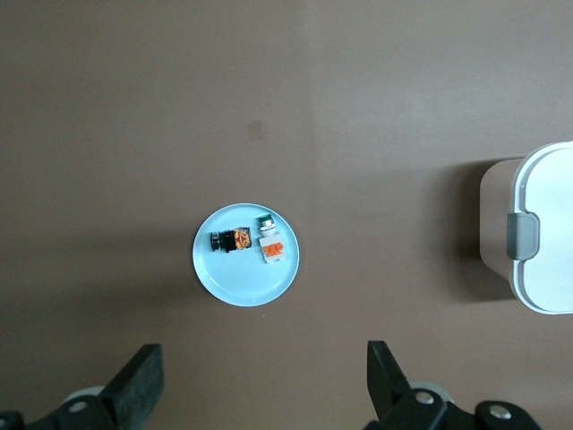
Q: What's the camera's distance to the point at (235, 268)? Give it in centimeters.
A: 61.8 centimeters
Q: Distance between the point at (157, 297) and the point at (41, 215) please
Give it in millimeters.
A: 246 millimeters
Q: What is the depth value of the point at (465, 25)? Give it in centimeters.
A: 56.5 centimeters
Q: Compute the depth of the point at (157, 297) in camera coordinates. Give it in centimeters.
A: 62.7 centimeters
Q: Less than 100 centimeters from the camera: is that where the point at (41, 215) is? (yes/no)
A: yes
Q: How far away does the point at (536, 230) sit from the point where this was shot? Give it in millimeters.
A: 458 millimeters
